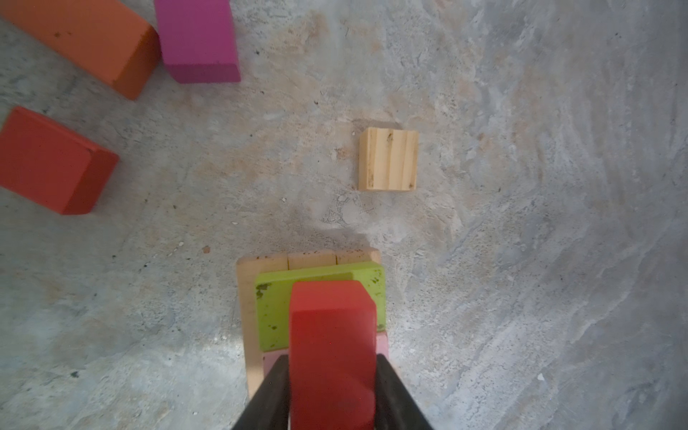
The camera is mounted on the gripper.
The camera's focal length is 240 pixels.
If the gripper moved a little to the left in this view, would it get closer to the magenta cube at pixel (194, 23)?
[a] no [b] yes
b
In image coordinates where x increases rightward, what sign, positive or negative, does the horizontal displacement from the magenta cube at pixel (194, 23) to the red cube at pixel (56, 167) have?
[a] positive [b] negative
b
